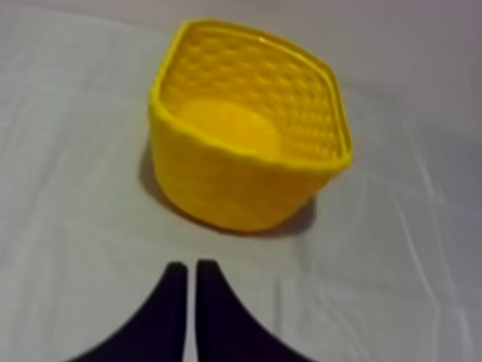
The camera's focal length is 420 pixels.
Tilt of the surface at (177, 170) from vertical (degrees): 11
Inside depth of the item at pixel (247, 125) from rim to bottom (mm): 105
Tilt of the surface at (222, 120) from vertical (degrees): 86
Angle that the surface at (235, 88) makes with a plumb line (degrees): 9
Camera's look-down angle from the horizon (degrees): 43
